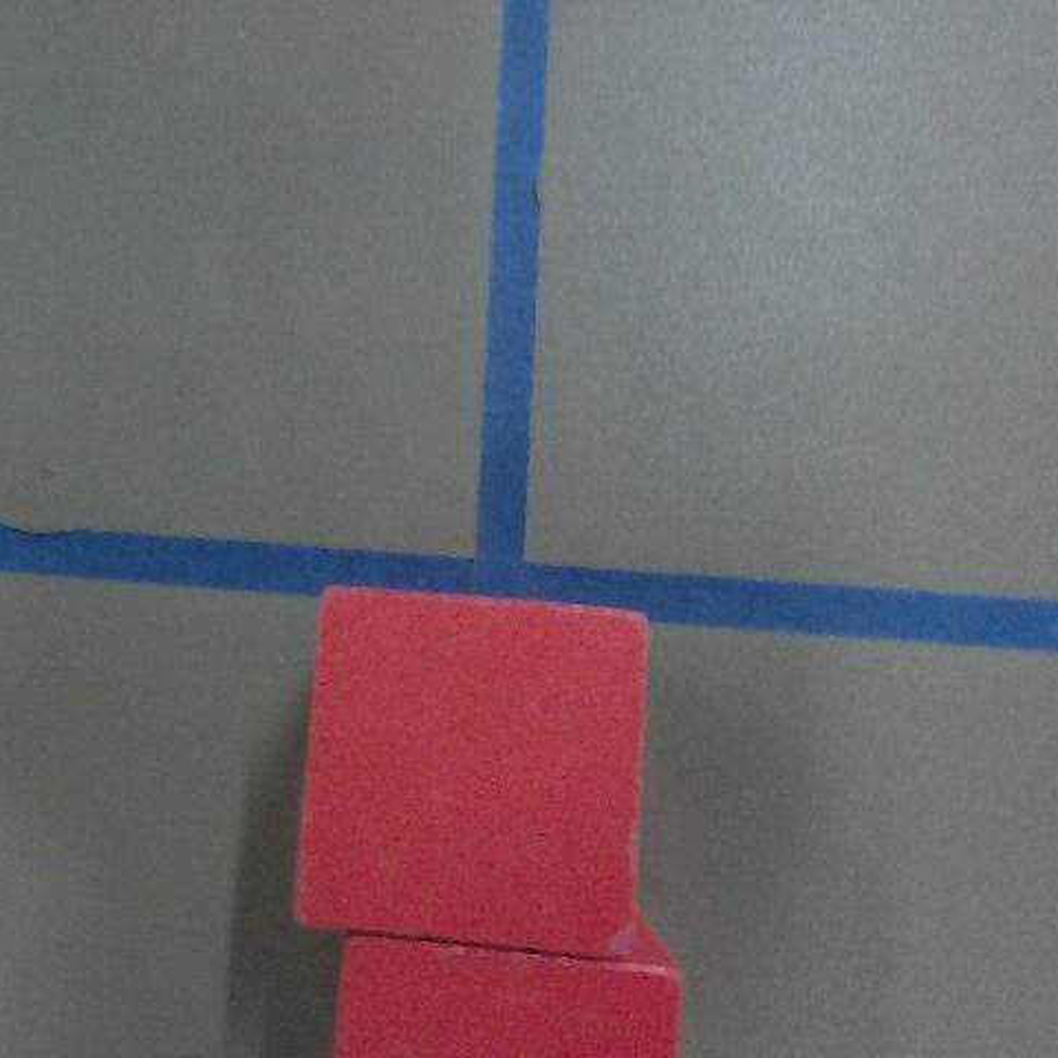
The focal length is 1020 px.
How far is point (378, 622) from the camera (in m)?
0.171
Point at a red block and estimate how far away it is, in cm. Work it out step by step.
Location: (417, 1001)
Endpoints: (342, 995), (679, 995)
Apparent size = 679 - 342 = 337 px
True size ~ 5.4 cm
Distance = focal length * true size / apparent size = 1020 * 5.4 / 337 = 16.3 cm
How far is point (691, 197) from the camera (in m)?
0.236
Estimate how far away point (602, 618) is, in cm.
16.9
